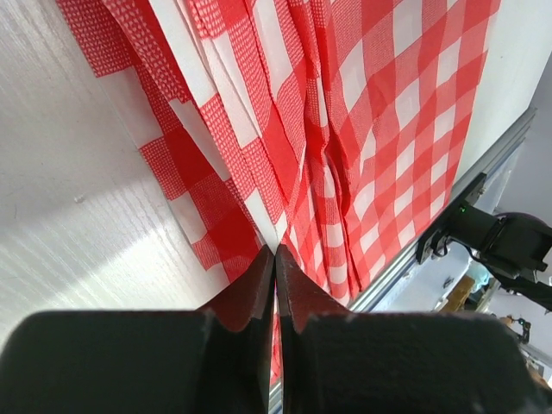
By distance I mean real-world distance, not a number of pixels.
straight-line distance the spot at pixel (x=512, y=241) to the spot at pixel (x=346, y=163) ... 40.5 cm
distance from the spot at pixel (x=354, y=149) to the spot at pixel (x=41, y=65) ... 18.4 cm
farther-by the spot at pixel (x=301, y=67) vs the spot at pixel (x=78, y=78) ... 5.2 cm
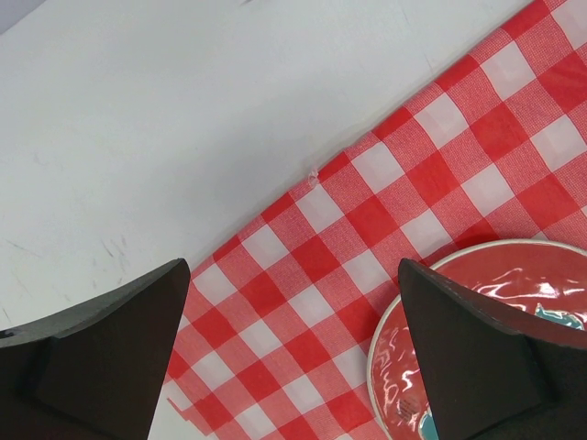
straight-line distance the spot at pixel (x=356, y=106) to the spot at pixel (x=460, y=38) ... 9.0 cm
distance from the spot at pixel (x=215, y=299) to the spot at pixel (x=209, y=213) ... 7.6 cm
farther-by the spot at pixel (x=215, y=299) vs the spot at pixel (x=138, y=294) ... 21.2 cm
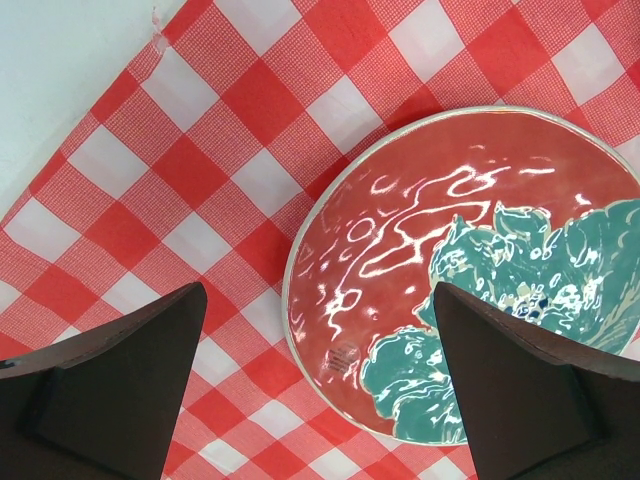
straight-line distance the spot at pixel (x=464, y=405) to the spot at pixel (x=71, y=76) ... 24.1 cm
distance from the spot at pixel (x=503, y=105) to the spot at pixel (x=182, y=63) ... 16.0 cm
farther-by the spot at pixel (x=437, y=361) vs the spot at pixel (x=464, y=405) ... 14.0 cm
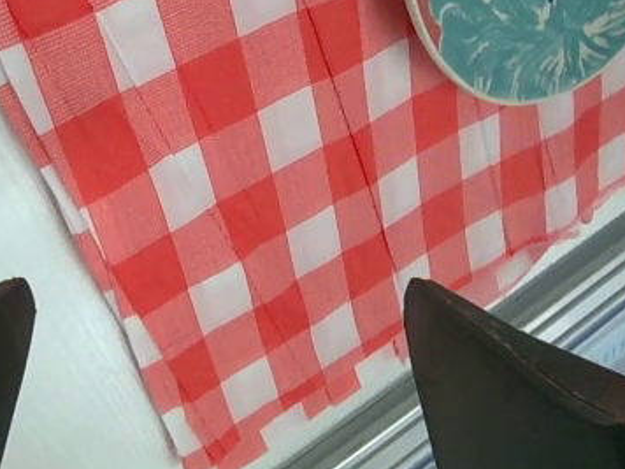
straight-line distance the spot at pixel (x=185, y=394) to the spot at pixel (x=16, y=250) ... 11.8 cm
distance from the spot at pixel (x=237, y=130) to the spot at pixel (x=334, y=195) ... 6.9 cm
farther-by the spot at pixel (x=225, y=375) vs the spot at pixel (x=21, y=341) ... 20.2 cm
